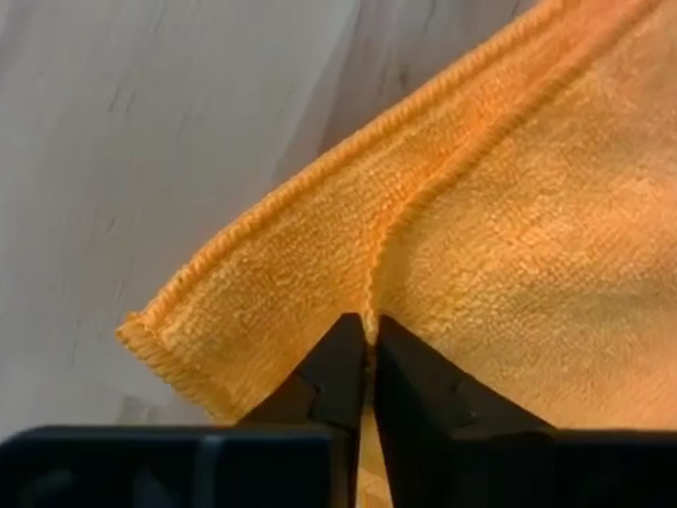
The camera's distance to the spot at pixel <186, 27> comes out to 111 mm.
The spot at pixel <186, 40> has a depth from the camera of 112 mm.
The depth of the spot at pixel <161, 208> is 121 mm.
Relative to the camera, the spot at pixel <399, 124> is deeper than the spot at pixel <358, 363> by 26 mm.
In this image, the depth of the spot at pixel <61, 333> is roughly 127 mm.
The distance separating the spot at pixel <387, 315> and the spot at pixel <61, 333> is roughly 92 mm.
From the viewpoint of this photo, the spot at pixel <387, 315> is 110 mm away.
